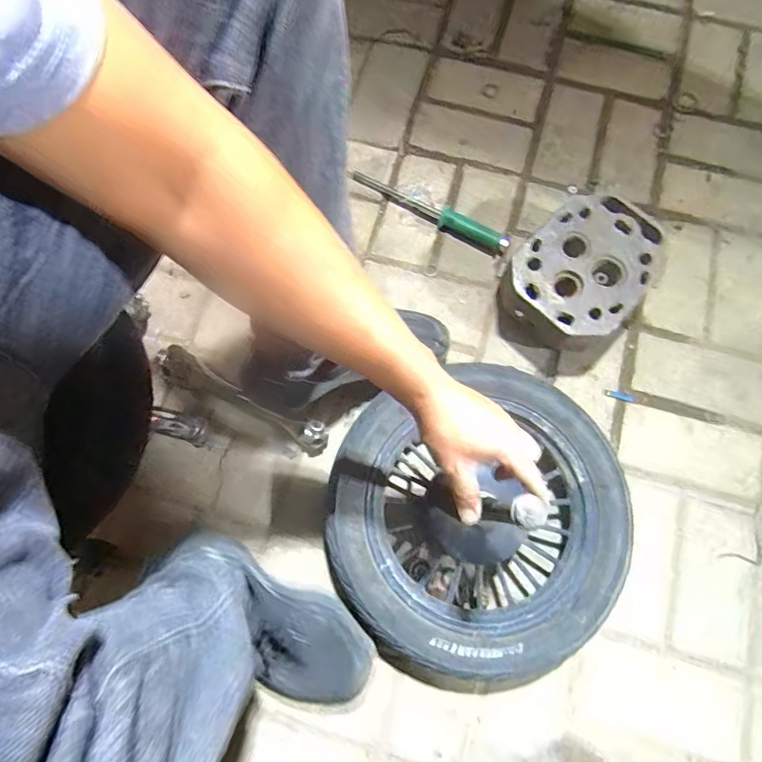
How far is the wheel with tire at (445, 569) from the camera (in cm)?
55.7
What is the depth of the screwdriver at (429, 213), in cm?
68.8
